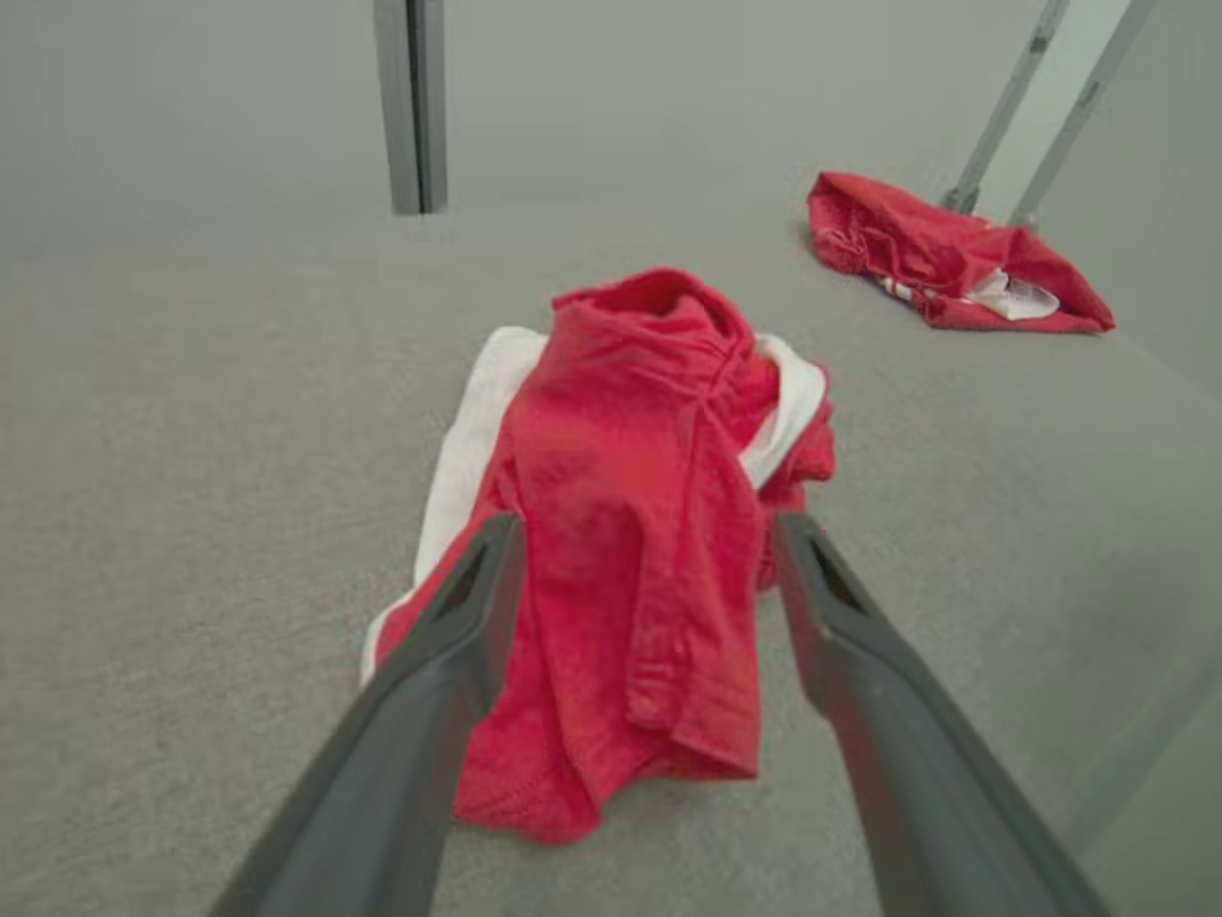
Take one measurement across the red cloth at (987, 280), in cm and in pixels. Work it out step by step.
Real size ≈ 24.5 cm
Edges: (810, 223), (1112, 320)
Size in the image = √((1112 - 810)² + (320 - 223)²) = 317 px
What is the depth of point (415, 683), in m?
0.070
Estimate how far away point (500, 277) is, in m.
0.362
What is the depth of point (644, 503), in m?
0.162
